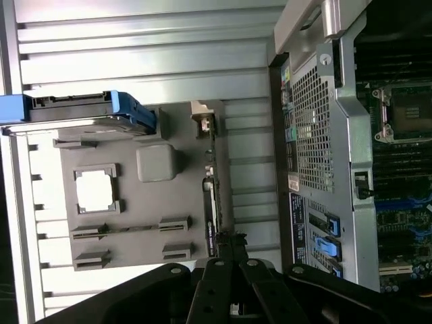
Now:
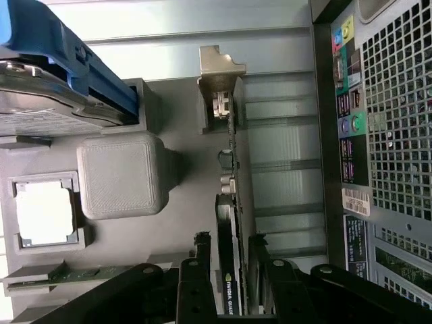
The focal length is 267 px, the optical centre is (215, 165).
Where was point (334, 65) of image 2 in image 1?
[281, 95]
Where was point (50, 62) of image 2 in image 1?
[126, 114]
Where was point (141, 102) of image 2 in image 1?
[157, 120]
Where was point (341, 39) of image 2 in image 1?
[284, 78]
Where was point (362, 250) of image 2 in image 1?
[301, 215]
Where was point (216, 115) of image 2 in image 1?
[203, 129]
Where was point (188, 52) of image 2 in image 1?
[184, 83]
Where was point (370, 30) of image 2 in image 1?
[295, 78]
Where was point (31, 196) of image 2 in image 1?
[86, 180]
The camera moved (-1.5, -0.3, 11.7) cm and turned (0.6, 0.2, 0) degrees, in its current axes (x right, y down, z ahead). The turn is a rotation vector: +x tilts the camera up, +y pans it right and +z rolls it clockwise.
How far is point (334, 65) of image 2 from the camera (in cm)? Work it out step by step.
Same point in image 1: (281, 95)
Lens distortion: small
With the camera's turn undone = (281, 95) rotated by (-0.6, -0.2, 0) degrees = (280, 98)
Shift in x = 280 - 334 = -54 px
Pixels from centre = 280 - 215 = 65 px
Depth = (focal length * move right - pixels from centre * move ahead) / shift = (267 * (-1.5) - 65 * 11.7) / (-54) = (-400.5 - 760.5) / (-54) = -1161 / (-54) = 21.5 cm
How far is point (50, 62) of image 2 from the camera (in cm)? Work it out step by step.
Same point in image 1: (126, 114)
Lens distortion: small
With the camera's turn undone = (126, 114) rotated by (-0.6, -0.2, 0) degrees = (125, 117)
Shift in x = 125 - 50 = 75 px
Pixels from centre = 125 - 215 = -90 px
Depth = (focal length * move right - pixels from centre * move ahead) / shift = (267 * (-1.5) - (-90) * 11.7) / 75 = (-400.5 - (-1053)) / 75 = 652.5 / 75 = 8.7 cm
